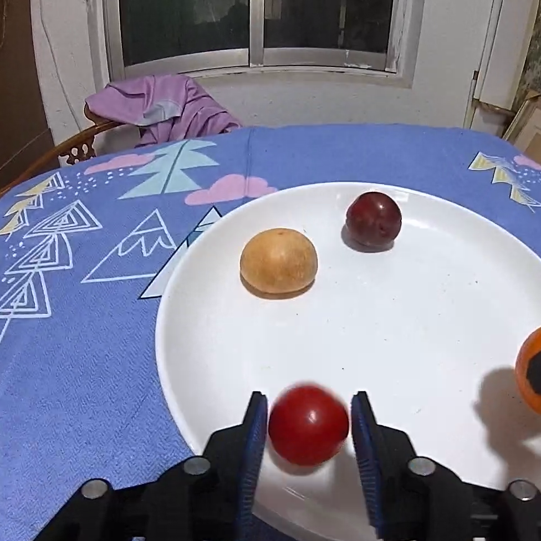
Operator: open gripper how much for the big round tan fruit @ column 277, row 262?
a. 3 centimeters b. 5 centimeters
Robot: b. 5 centimeters
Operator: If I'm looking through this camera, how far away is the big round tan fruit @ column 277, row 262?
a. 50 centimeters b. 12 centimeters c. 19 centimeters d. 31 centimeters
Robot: c. 19 centimeters
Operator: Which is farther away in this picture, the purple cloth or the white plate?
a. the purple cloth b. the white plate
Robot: a. the purple cloth
